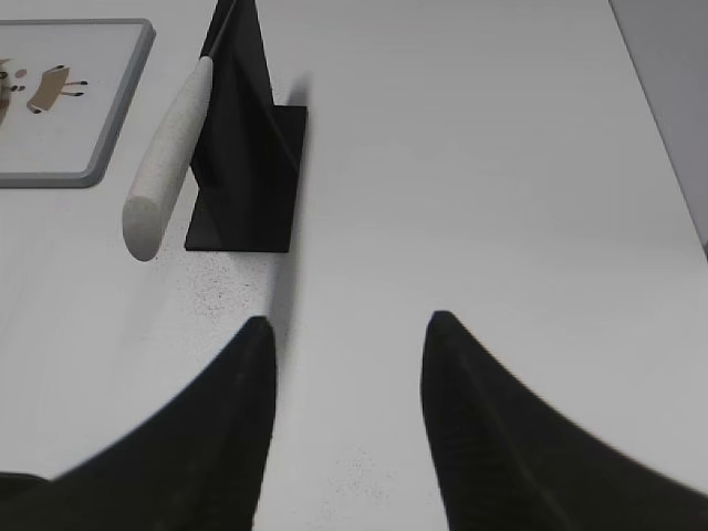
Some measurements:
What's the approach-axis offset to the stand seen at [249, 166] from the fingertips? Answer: Looks like 285 millimetres.
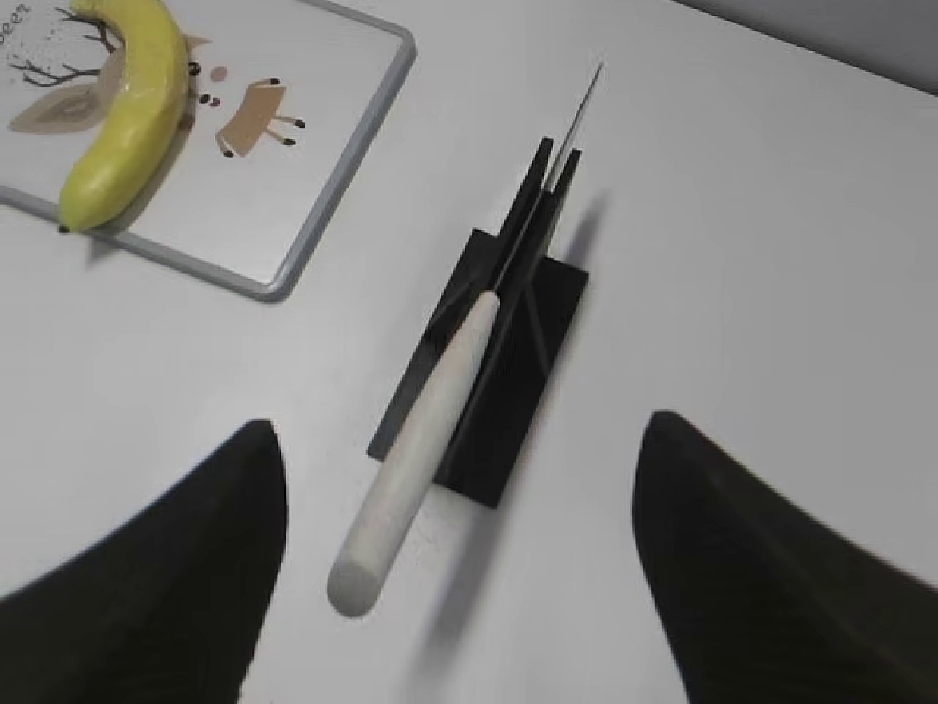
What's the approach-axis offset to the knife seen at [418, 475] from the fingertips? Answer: Looks like 110 millimetres.
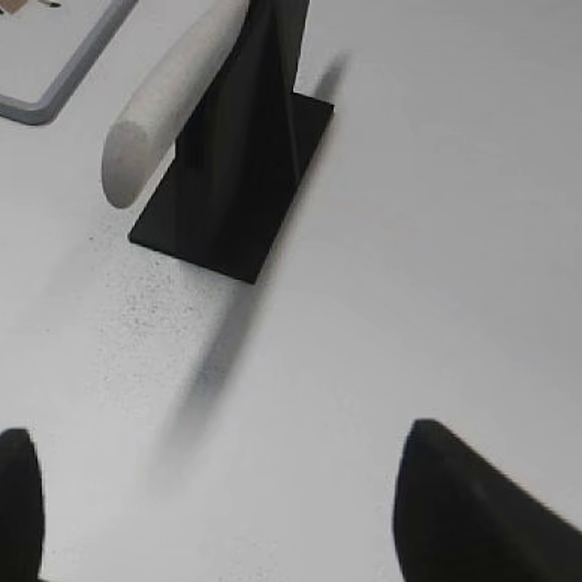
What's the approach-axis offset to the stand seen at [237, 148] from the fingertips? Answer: Looks like 286 millimetres.
